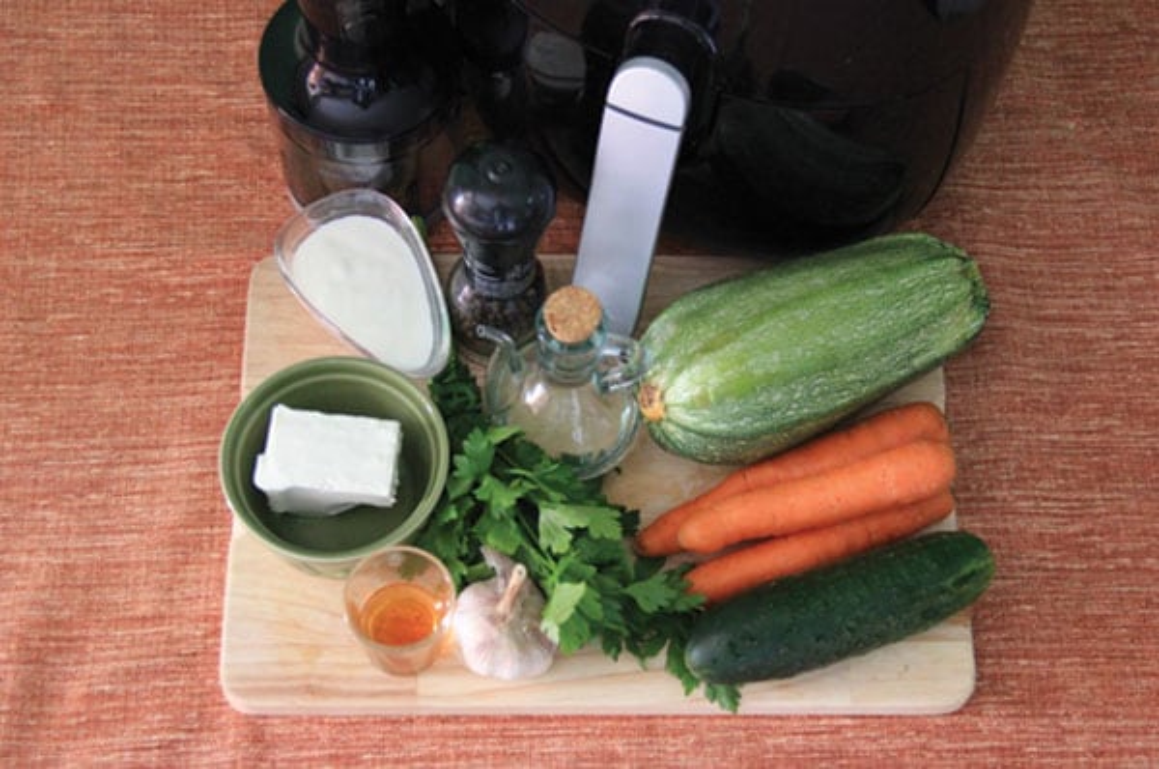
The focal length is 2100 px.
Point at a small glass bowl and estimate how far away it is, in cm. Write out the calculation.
Location: (358, 283)
Endpoints: (308, 205), (441, 370)
Size in the image = sqrt((441 - 308)^2 + (370 - 205)^2) = 212 px
Physical size ≈ 11.0 cm
Depth = focal length * physical size / size in the image = 2100 * 11.0 / 212 = 109.0 cm
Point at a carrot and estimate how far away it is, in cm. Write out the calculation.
Location: (802, 466)
Endpoints: (636, 536), (937, 408)
Size in the image = sqrt((937 - 636)^2 + (536 - 408)^2) = 327 px
Physical size ≈ 17.0 cm
Depth = focal length * physical size / size in the image = 2100 * 17.0 / 327 = 109.2 cm
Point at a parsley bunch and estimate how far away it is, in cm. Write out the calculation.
Location: (557, 541)
Endpoints: (433, 398), (734, 708)
Size in the image = sqrt((734 - 433)^2 + (708 - 398)^2) = 432 px
Physical size ≈ 21.1 cm
Depth = focal length * physical size / size in the image = 2100 * 21.1 / 432 = 102.6 cm
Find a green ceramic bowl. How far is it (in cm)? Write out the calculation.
Location: (337, 398)
Endpoints: (240, 520), (433, 404)
Size in the image = sqrt((433 - 240)^2 + (520 - 404)^2) = 225 px
Physical size ≈ 11.3 cm
Depth = focal length * physical size / size in the image = 2100 * 11.3 / 225 = 105.5 cm
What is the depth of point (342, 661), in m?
1.047
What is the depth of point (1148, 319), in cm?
117.3
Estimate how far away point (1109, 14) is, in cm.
126.8
